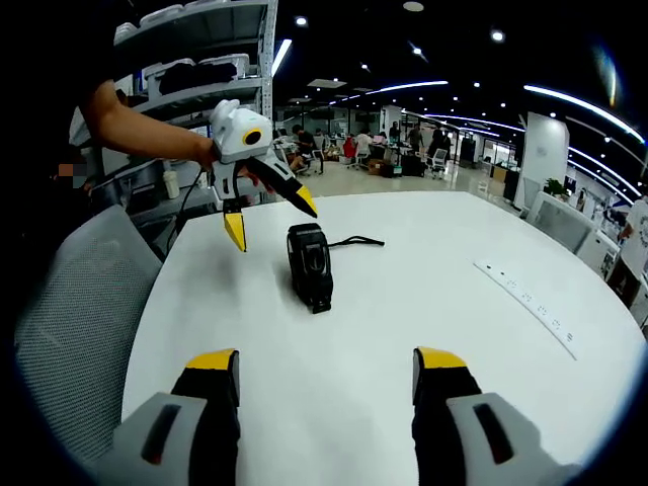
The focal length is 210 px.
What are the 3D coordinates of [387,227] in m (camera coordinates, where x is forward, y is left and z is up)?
(0.468, -0.133, 0.051)

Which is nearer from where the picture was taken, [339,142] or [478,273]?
[478,273]

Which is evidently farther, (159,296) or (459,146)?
(459,146)

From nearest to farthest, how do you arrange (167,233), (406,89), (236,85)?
1. (236,85)
2. (167,233)
3. (406,89)

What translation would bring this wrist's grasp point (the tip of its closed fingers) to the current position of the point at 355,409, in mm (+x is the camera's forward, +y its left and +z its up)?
(24, -20, -78)

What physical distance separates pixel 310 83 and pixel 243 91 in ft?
16.486

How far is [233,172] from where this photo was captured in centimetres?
26.0

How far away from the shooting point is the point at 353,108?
17.472ft

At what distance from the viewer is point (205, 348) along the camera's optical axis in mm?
194

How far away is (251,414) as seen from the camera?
5.48 inches

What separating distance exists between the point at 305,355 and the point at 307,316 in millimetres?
56

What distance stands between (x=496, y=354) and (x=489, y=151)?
6.962 metres

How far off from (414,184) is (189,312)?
4.473 meters

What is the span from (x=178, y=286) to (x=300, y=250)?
0.219 meters

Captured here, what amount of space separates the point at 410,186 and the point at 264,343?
13.769ft

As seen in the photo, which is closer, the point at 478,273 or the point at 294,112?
the point at 478,273

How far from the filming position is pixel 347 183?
3.848 meters

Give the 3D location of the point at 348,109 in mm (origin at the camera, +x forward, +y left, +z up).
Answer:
(5328, -610, 4125)

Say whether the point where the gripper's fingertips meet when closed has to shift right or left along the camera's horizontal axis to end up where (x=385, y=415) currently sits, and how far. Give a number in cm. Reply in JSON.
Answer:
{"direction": "right", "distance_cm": 4.6}

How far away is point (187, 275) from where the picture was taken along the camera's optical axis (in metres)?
0.306

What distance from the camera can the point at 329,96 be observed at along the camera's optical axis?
5137 millimetres

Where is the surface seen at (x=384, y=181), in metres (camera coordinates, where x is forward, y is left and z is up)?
(4.085, -1.135, 1.381)

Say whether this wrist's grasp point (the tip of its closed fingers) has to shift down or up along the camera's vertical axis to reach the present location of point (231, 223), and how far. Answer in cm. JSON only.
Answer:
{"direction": "up", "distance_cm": 9.5}

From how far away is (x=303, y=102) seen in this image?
5134 mm

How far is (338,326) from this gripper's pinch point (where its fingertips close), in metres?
0.114

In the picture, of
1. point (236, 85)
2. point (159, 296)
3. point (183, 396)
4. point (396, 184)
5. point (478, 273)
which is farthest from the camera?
point (396, 184)

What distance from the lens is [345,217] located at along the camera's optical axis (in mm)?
514
